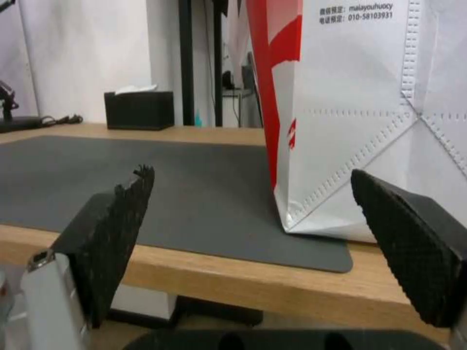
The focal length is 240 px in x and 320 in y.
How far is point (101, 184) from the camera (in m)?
0.390
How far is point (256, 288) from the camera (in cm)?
22.9
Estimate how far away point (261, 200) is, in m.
0.349
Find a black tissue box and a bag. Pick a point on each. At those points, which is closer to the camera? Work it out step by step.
Black tissue box: pixel (146, 110), depth ≈ 77.9 cm
Bag: pixel (362, 80), depth ≈ 21.9 cm
Depths: 21.9 < 77.9
Closer: bag
